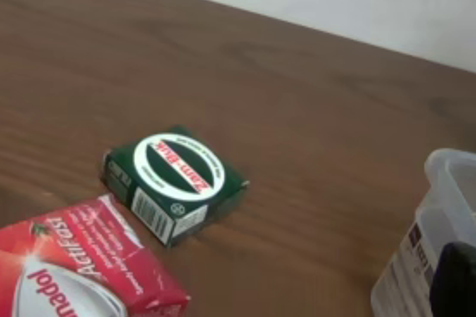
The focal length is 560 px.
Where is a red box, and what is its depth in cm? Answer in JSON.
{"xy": [68, 304], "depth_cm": 22.8}
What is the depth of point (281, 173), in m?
0.397
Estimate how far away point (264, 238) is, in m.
0.340
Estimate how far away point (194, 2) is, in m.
0.604
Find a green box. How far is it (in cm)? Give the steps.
Location: (176, 180)
Endpoints: (132, 143), (212, 219)
Apparent size = √((212 - 132)² + (219 - 143)²) = 110 px
Physical size ≈ 6.5 cm
Distance from the camera = focal length · physical size / apparent size = 560 · 6.5 / 110 = 33.1 cm
